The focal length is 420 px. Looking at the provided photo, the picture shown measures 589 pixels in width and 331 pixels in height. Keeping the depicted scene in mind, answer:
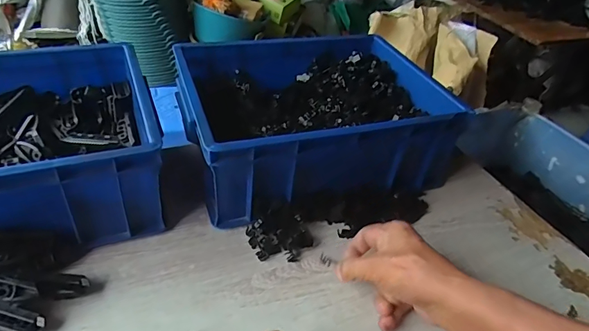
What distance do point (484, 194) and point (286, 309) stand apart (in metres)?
0.340

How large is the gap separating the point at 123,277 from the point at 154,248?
0.045 metres

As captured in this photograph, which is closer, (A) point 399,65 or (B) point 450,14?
(A) point 399,65

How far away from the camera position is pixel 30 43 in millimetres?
1493

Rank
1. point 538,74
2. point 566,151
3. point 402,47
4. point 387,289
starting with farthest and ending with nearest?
point 538,74
point 402,47
point 566,151
point 387,289

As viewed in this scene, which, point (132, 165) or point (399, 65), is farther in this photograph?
point (399, 65)

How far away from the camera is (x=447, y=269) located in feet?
1.171

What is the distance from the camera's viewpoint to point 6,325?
371 millimetres

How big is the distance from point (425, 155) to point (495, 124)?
0.508 metres

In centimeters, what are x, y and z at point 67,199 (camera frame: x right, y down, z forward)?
(-22.1, 3.3, 40.7)

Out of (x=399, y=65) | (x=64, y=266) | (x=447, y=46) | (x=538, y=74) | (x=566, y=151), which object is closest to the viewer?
(x=64, y=266)

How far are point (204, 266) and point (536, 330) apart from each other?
315mm

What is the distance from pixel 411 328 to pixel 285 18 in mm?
1768

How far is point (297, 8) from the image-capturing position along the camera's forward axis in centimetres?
198.4

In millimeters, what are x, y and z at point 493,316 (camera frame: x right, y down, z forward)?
(156, 118, 327)

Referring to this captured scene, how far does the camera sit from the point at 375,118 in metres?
0.573

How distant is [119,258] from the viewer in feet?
1.493

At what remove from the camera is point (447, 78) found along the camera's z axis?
137.4 cm

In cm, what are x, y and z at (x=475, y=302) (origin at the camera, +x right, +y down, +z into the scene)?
(14.5, 11.0, 33.5)

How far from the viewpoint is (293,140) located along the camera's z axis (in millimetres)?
442

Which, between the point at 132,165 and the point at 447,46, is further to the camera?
the point at 447,46

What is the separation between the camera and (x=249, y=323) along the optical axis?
409 millimetres

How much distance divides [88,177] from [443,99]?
443 millimetres
